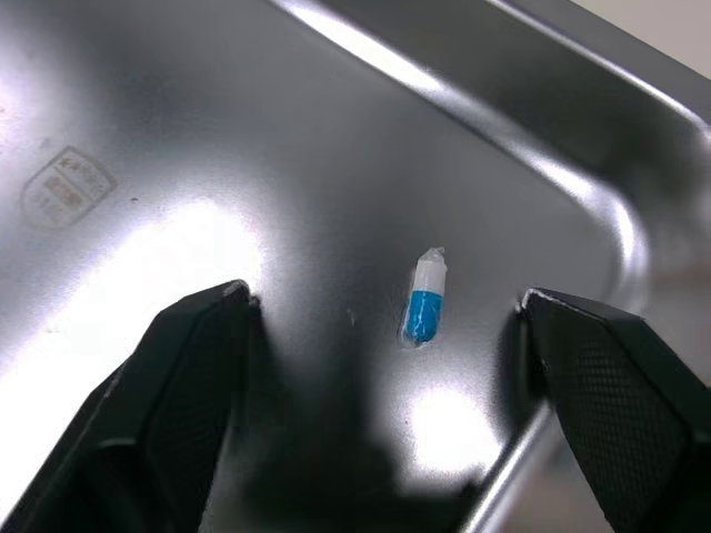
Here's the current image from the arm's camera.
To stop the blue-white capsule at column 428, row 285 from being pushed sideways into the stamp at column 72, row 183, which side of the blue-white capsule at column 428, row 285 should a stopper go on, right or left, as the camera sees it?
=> left
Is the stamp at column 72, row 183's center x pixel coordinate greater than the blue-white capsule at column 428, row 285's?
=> no
